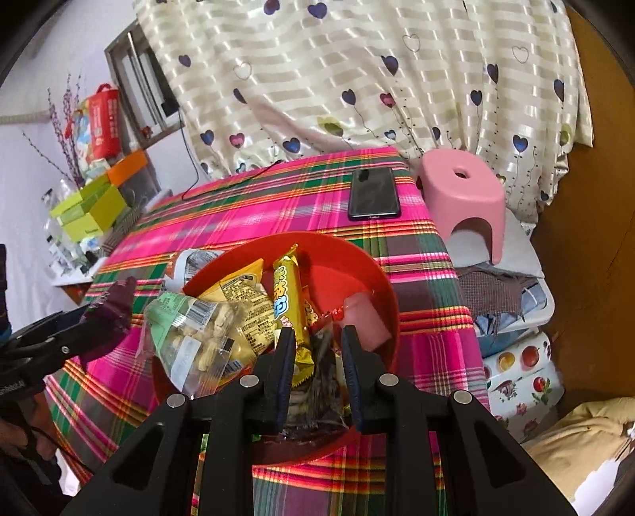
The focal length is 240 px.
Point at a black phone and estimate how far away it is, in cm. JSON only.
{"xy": [373, 197], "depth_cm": 35.1}
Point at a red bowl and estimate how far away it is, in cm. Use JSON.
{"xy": [336, 269], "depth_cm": 26.0}
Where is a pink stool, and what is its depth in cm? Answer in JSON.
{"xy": [461, 189], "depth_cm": 42.7}
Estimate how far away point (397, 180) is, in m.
0.39
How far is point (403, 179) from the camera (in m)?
0.40
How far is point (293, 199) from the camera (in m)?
0.42
